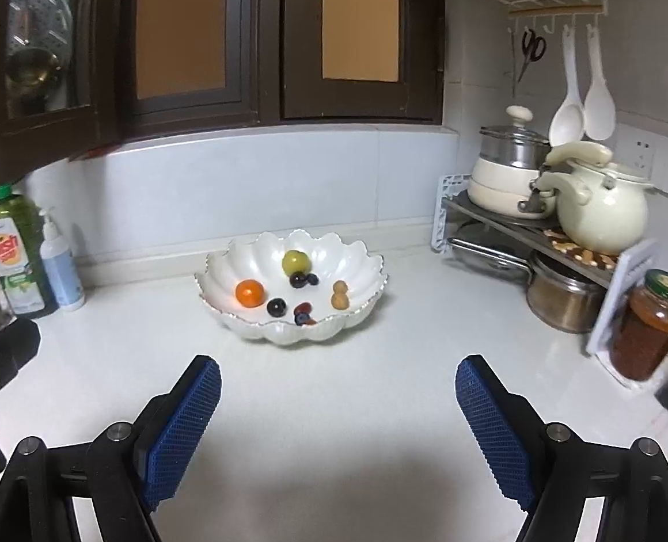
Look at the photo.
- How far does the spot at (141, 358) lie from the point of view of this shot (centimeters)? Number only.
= 42.0
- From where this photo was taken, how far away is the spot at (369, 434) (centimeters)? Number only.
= 33.4
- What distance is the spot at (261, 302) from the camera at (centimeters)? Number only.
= 52.8
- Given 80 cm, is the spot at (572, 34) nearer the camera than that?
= yes
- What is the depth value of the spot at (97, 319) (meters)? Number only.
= 0.489
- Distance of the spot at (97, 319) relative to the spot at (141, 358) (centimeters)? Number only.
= 15.3
